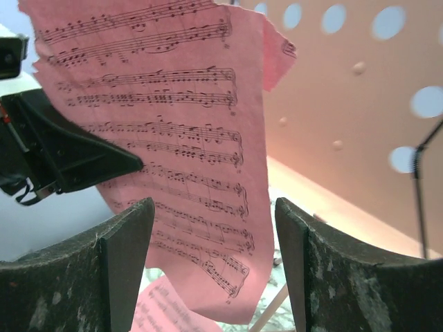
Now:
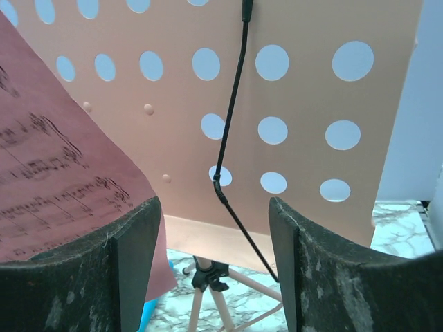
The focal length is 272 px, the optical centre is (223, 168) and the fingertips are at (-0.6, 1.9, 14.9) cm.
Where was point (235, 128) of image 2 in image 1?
out of view
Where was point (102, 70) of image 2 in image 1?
[329, 21]
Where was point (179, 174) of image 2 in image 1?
[358, 143]
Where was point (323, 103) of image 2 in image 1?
out of view
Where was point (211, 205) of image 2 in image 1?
[386, 183]
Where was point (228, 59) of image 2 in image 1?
out of view
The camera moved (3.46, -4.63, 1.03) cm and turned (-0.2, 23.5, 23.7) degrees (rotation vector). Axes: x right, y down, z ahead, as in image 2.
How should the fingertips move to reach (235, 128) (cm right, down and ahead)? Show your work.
Same point in image 1: out of view, so can't triangulate
Depth by eye ≈ 18.5 cm
Right of the camera = (x − centre x) × depth ÷ focal length = (235 − 223) × 18.5 ÷ 272 = 0.8 cm
Down from the camera = (y − centre y) × depth ÷ focal length = (128 − 168) × 18.5 ÷ 272 = -2.7 cm
From the fingertips = (right, down, depth) − fingertips = (0.8, -2.7, 18.5) − (-0.6, 1.9, 14.9) = (1.4, -4.6, 3.6) cm
Between the fingers? no
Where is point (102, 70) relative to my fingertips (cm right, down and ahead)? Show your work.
Same point in image 1: (329, 21)
Lens distortion: small
With the camera's turn undone = (329, 21) rotated by (0.2, -23.5, -23.7) degrees = (150, 17)
Shift in y = 17 − 70 = -53 px
Pixels from centre = 17 − 168 = -151 px
Depth = (focal length × move down − pixels from centre × move ahead) ÷ shift = (272 × (-4.63) − (-151) × 1.03) ÷ (-53) = (-1259.36 − (-155.53)) ÷ (-53) = -1103.83 ÷ (-53) = 20.8 cm
Right of the camera ≈ -9.4 cm
Down from the camera ≈ -7.6 cm
From the fingertips = (right, down, depth) − fingertips = (-9.4, -7.6, 20.8) − (-0.6, 1.9, 14.9) = (-8.8, -9.5, 5.9) cm
Between the fingers? no
